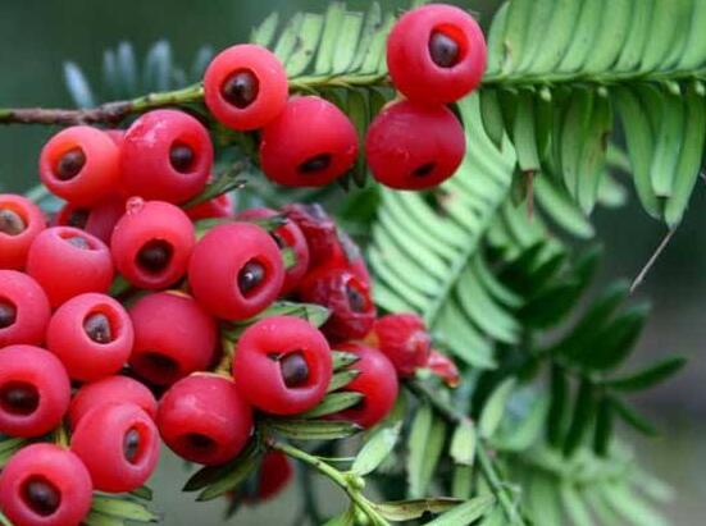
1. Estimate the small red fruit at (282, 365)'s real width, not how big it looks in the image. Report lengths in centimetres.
1.0 cm
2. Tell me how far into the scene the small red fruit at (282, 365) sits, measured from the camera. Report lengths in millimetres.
It's about 229 mm away.
